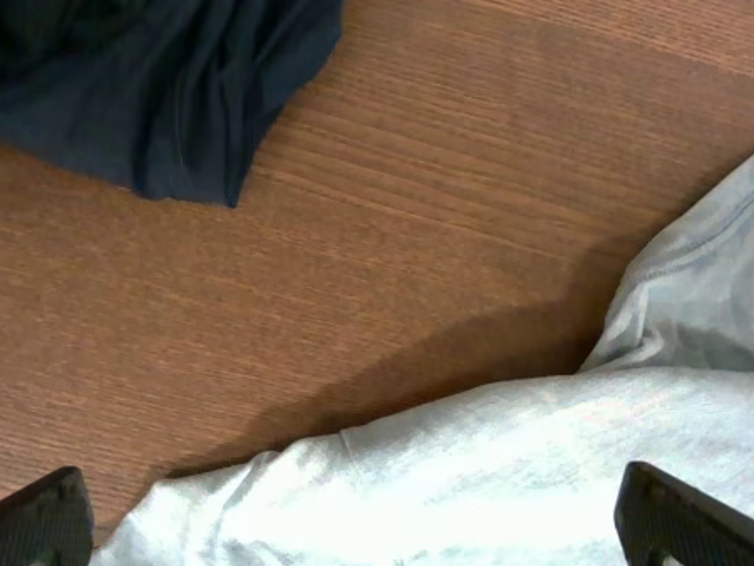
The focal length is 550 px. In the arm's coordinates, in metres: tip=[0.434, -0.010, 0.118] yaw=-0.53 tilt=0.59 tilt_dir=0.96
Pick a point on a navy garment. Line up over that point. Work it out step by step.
Navy garment: at (134, 89)
Going straight down, the gripper lands at: (336, 425)
Gap right in the image ≈ -0.074 m
Gap up in the image ≈ 0.121 m
Image right, in the arm's axes = (cos(yaw), sin(yaw)) = (cos(-0.53), sin(-0.53)) = (0.863, -0.506)
Image up, in the arm's axes = (-sin(yaw), cos(yaw)) = (0.506, 0.863)
Move = gap right · image right + gap up · image up = -0.074 · (0.863, -0.506) + 0.121 · (0.506, 0.863) = (-0.003, 0.142) m
New position = tip + move = (0.434, -0.010) + (-0.003, 0.142) = (0.431, 0.132) m
Distance to move = √((-0.003)² + 0.142²) = 0.142 m
Already lined up (within 0.02 m)? 0.142 ≥ 0.02, so no
